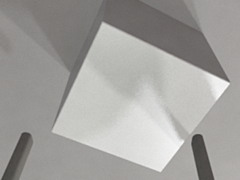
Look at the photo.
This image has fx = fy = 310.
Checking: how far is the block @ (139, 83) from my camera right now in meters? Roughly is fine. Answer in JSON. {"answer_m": 0.12}
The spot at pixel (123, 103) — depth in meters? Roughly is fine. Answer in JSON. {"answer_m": 0.13}
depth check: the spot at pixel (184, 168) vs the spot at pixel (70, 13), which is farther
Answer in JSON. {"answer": "spot at pixel (184, 168)"}
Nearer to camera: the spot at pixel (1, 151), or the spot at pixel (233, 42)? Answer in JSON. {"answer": "spot at pixel (233, 42)"}
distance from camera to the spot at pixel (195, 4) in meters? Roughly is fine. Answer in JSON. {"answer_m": 0.16}
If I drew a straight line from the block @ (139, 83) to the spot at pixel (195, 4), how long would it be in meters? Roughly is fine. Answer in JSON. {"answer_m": 0.06}
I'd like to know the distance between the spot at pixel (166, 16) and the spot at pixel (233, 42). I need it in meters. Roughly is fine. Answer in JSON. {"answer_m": 0.04}
